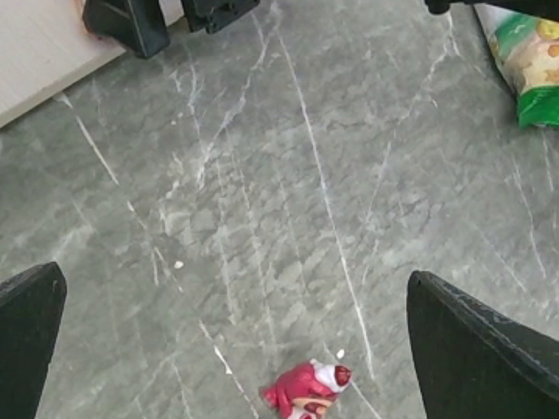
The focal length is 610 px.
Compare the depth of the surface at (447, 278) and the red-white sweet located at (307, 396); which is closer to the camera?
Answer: It looks like the red-white sweet located at (307, 396) is nearer.
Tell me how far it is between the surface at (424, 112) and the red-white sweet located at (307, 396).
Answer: Around 33.4 centimeters.
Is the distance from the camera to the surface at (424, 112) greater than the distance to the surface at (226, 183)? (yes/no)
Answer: yes
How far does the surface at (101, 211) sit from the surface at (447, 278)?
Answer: Around 30.3 centimeters, point to point.
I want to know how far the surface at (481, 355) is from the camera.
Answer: 9.9 centimeters from the camera.
